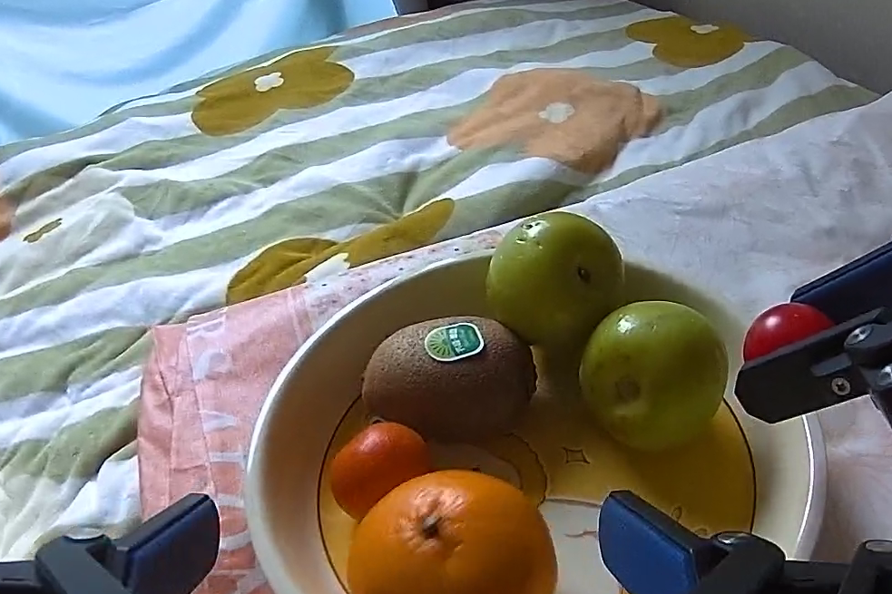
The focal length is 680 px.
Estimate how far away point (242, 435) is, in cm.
26.6
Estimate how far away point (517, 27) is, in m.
1.058
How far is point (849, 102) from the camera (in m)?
0.714
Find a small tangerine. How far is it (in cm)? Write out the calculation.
Position in the image: (377, 466)
Edge pixels: (332, 495), (418, 434)
Size in the image = sqrt((418 - 332)^2 + (495 - 434)^2) = 105 px
Actual size ≈ 3.5 cm
Distance = focal length * actual size / size in the image = 680 * 3.5 / 105 = 22.7 cm
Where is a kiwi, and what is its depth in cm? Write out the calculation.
Position in the image: (448, 375)
Edge pixels: (363, 379), (535, 379)
Size in the image = 535 - 363 = 172 px
Actual size ≈ 6.3 cm
Distance = focal length * actual size / size in the image = 680 * 6.3 / 172 = 24.9 cm
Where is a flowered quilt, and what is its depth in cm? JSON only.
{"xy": [58, 226], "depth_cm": 82.8}
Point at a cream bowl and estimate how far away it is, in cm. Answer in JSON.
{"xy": [267, 472], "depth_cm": 22.4}
